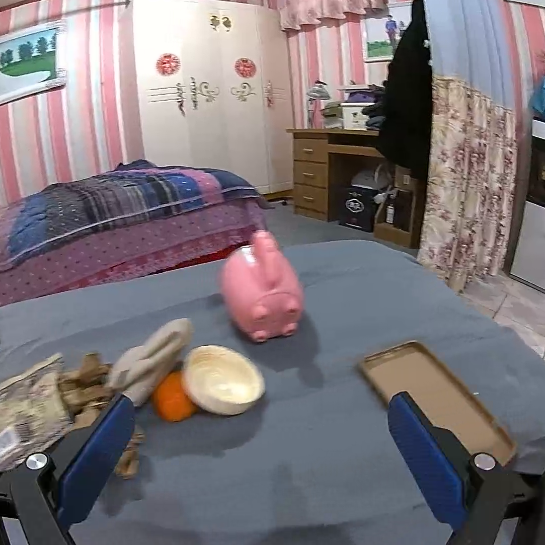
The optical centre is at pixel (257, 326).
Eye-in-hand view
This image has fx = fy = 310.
**Please provide the camera-relative position of the pink rabbit bank as an (x, y, z) triple in centimetres, using the convention x right, y down, z forward.**
(0.3, -1.1, 26.9)

**so where's the crumpled wrapper relative to the camera? x, y, z please, in centimetres, axes x right, y down, z forward.**
(-18.3, 7.8, 18.8)

**Can you work out the 3D position of the beige rag relative to the camera? Please use x right, y down, z forward and give the numbers in centimetres.**
(-7.2, 3.3, 20.5)

**If the camera's axes are x right, y down, z forward, what are the coordinates of the cream paper cup relative to the camera, in centimetres?**
(-2.5, 5.1, 22.8)

